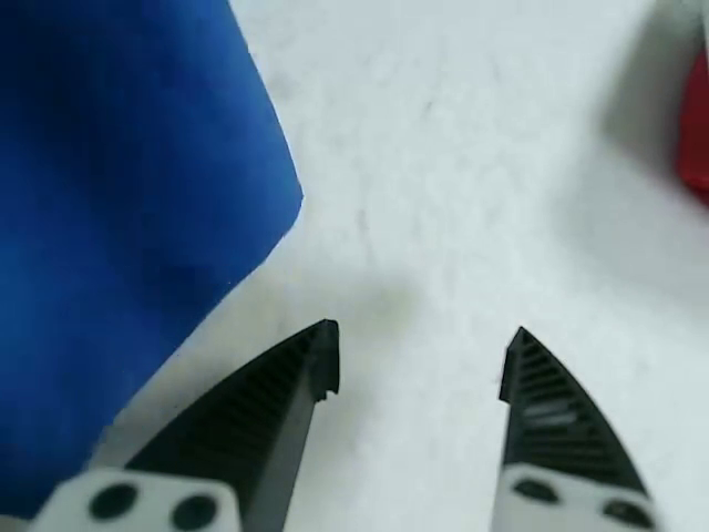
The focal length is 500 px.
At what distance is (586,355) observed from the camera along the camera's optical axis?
169 mm

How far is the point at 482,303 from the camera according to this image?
16.8 centimetres

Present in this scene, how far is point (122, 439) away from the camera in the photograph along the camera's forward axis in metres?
0.136

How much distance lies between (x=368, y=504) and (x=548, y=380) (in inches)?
2.71

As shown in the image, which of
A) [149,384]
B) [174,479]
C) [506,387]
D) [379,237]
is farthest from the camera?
[379,237]

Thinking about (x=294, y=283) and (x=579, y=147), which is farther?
(x=579, y=147)

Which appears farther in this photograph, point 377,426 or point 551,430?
point 377,426

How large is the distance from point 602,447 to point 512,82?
5.92 inches

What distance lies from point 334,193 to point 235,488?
0.110 meters

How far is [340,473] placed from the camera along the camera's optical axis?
144 mm

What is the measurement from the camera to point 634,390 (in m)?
0.169

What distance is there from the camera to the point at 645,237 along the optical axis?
18.7cm

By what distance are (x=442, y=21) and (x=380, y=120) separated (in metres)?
0.053

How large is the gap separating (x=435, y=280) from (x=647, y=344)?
78mm

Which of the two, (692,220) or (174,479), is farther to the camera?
(692,220)

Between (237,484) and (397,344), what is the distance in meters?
0.088

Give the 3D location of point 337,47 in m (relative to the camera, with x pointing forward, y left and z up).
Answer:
(0.185, 0.011, 0.081)

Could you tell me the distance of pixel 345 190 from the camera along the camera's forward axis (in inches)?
6.68

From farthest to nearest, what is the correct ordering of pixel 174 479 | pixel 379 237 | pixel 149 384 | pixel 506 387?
pixel 379 237
pixel 149 384
pixel 506 387
pixel 174 479

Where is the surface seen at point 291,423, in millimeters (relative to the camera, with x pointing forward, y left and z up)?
(95, 14, -30)

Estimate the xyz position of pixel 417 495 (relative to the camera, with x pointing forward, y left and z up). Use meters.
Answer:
(0.146, -0.015, -0.067)

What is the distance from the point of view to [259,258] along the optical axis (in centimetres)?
15.3

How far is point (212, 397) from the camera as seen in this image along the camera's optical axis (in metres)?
0.095
